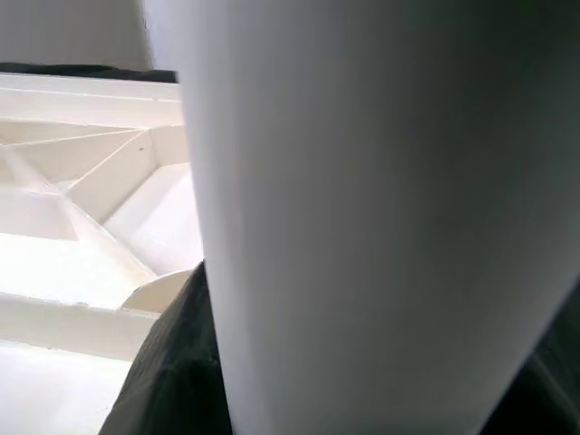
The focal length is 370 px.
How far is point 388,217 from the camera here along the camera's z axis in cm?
4.7

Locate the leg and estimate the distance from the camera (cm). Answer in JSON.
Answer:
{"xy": [363, 227], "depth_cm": 4.8}

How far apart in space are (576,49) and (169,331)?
68 mm

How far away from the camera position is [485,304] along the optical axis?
0.178ft

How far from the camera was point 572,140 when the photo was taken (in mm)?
45

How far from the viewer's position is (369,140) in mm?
44

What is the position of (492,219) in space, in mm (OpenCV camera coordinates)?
(27, 1, 48)

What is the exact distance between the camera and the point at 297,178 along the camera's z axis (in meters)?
0.048

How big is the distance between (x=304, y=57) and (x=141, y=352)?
0.055m

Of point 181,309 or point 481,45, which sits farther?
point 181,309

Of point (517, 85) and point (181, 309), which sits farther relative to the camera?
point (181, 309)

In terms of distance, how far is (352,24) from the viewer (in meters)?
0.040

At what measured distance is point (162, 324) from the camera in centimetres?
6.4

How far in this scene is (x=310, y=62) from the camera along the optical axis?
0.140ft

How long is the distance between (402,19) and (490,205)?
0.083 ft

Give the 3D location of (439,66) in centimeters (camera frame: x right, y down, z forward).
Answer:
(1.7, -1.6, 4.0)
